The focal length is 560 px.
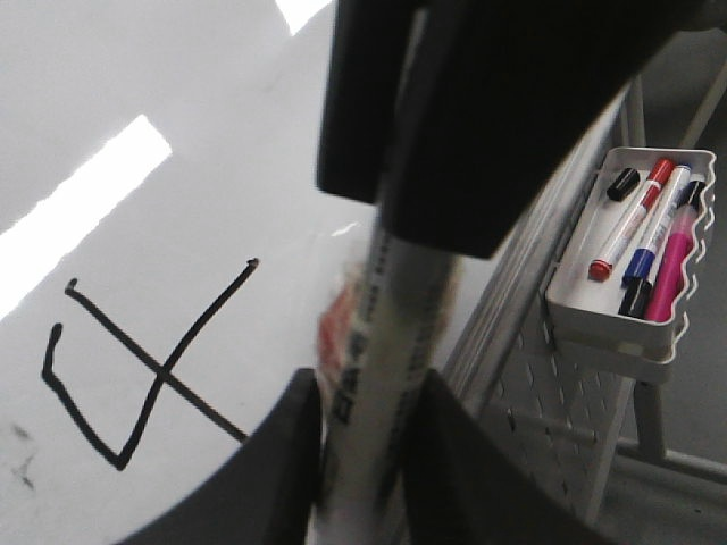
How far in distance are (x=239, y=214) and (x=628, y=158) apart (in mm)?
440

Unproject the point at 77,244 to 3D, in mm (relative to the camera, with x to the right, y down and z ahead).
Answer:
(-101, -2, 200)

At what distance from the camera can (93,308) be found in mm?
192

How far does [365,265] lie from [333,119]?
2.6cm

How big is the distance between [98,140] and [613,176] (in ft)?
1.519

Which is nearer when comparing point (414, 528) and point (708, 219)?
point (414, 528)

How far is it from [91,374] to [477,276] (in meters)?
0.157

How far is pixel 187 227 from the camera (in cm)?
21.6

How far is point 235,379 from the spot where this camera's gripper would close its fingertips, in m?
0.092

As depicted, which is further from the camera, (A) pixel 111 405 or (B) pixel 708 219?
(B) pixel 708 219

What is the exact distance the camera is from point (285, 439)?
90 millimetres

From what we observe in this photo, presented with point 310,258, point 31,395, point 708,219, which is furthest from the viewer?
point 708,219

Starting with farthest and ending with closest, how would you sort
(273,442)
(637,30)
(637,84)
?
(637,84), (273,442), (637,30)

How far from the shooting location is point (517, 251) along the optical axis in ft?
0.857

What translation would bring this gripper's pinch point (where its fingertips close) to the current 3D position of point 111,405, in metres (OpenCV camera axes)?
(-0.080, 0.017, 0.064)

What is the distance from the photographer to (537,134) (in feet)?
0.245

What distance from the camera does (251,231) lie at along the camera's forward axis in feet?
0.735

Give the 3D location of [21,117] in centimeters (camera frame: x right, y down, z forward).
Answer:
(-12.9, -5.0, 21.4)

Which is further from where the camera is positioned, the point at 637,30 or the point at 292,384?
the point at 292,384

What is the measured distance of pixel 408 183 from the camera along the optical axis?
0.266 feet

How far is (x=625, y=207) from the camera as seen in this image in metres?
0.505

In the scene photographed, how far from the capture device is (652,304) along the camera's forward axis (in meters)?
0.414

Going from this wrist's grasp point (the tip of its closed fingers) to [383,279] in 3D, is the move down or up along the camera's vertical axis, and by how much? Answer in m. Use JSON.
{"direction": "up", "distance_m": 0.028}

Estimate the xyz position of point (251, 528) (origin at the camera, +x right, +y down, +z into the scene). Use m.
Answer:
(-0.015, 0.037, 0.074)

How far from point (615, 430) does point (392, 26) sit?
68.6 centimetres

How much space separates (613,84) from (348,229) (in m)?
0.173

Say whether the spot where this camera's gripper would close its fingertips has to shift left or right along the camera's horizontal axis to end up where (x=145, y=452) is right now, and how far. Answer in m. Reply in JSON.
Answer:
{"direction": "left", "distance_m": 0.068}
